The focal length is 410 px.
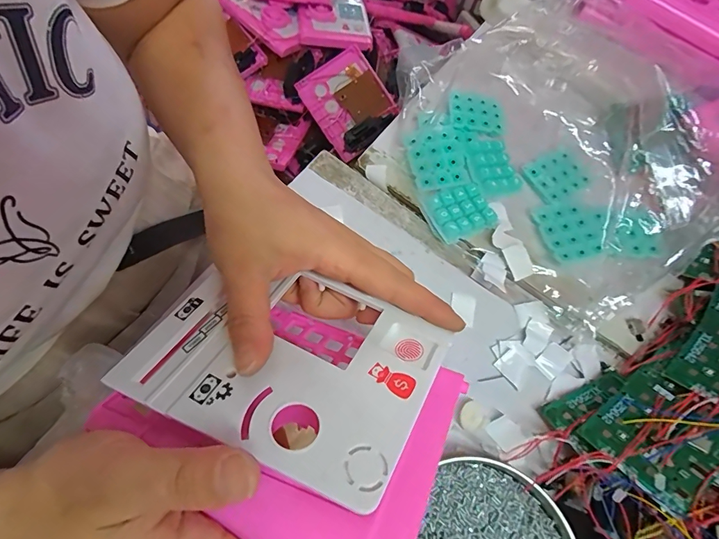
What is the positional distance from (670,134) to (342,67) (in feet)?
1.826

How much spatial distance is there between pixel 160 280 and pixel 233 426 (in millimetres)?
242

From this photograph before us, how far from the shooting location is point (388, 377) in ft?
0.663

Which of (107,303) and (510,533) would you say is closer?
(510,533)

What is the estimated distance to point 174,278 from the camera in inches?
15.18

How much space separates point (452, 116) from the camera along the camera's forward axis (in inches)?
15.95

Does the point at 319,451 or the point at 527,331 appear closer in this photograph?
the point at 319,451

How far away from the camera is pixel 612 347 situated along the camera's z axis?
1.182ft

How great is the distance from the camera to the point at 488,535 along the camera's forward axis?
0.955 feet

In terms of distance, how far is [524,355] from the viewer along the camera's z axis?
1.133ft

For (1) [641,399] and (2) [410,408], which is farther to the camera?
(1) [641,399]

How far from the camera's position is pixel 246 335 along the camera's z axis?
0.194 meters

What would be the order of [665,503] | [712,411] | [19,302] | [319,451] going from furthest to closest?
[712,411] → [665,503] → [19,302] → [319,451]

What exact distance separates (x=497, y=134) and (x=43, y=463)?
1.366 feet

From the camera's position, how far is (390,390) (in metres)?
0.197

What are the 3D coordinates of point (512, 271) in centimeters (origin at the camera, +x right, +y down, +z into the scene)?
(13.0, 0.1, 36.2)

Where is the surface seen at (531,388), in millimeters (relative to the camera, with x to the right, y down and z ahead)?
(137, 96, 339)

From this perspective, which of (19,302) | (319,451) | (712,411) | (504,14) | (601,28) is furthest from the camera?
(504,14)

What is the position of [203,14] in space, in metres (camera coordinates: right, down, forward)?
(-0.123, -0.201, 0.314)

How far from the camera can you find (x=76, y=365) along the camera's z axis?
0.865ft

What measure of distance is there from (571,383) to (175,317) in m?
0.306

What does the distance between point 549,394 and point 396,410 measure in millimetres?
206

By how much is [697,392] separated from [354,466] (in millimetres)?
280
